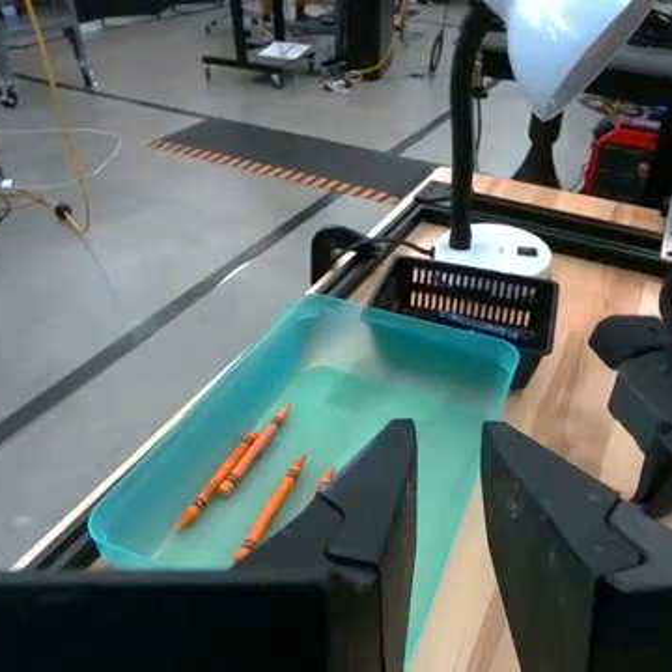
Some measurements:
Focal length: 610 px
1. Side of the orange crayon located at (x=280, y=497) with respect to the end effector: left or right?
Pretty sure it's left.
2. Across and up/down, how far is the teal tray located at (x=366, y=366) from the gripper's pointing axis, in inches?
To center the teal tray located at (x=366, y=366) on the tool axis, the gripper moves 1.4 inches to the left and 5.5 inches down.
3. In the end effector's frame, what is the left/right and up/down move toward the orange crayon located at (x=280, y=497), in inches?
Go 3.4 inches to the left and 7.1 inches down.
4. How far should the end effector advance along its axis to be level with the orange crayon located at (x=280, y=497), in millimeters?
Roughly 247 millimeters.
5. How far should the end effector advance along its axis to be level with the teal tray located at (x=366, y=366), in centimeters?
I'd say 37.8 centimeters.
